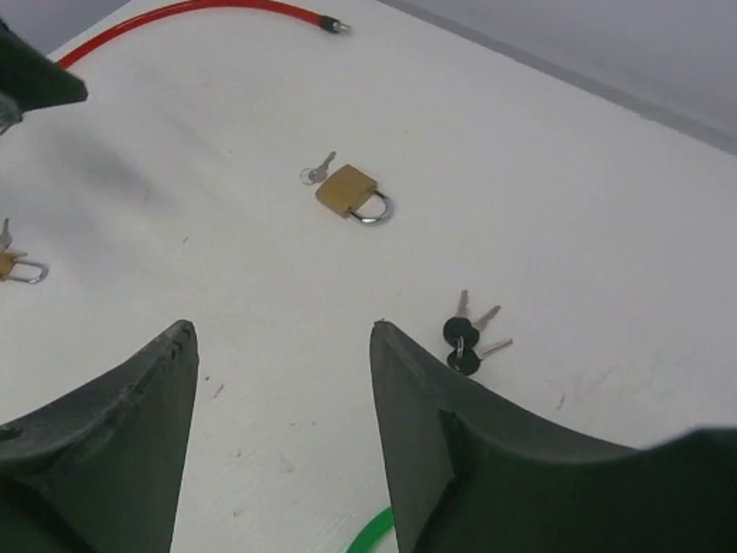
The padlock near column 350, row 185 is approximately 0.046 m in width.
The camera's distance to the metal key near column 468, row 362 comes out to 0.422 m.
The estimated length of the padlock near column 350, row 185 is 0.071 m.
